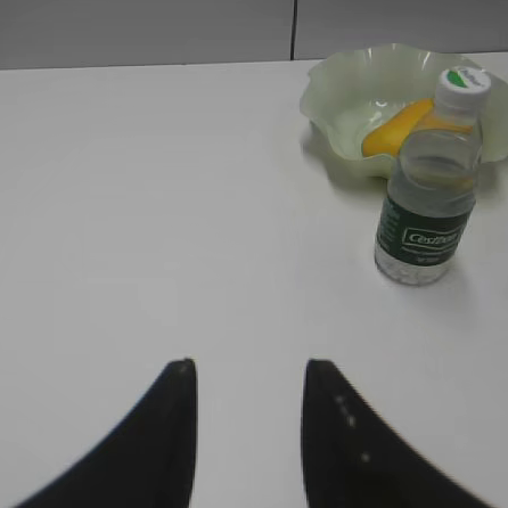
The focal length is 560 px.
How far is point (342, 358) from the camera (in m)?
0.406
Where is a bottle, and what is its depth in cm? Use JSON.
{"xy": [429, 202], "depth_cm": 39.0}
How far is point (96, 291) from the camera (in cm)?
45.0
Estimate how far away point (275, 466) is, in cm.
35.2
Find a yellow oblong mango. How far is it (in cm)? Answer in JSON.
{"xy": [386, 139], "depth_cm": 52.1}
